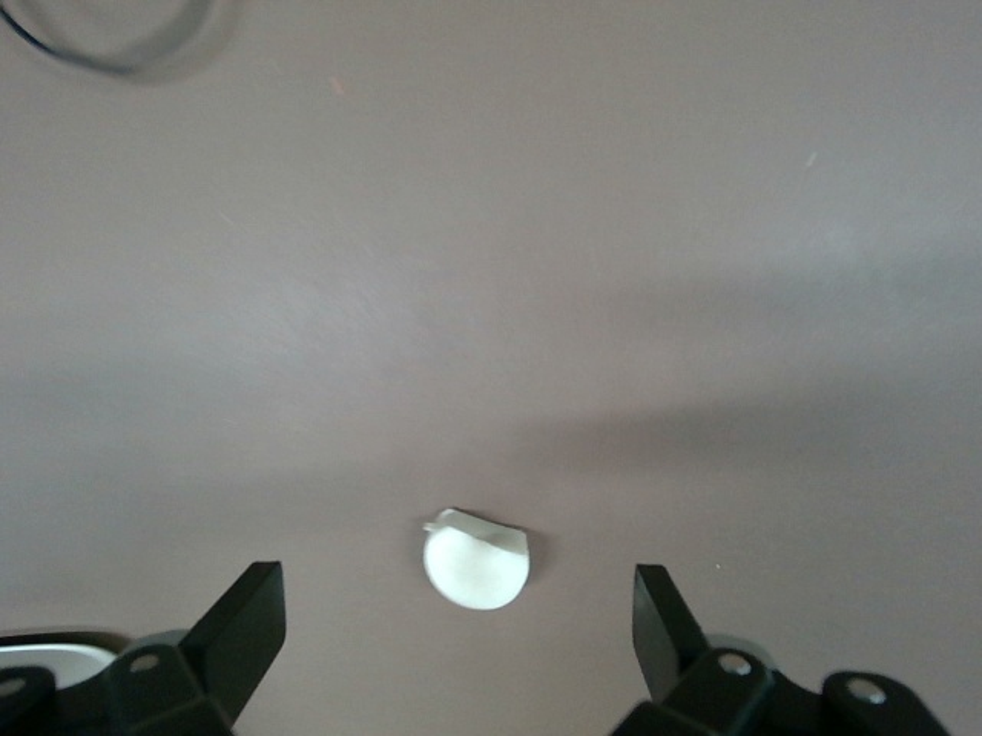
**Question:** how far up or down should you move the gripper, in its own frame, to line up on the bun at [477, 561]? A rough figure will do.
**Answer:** 0.06 m down

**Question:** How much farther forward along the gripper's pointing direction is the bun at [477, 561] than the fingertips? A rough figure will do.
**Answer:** 0.17 m

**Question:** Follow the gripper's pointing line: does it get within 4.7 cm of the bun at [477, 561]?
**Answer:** No

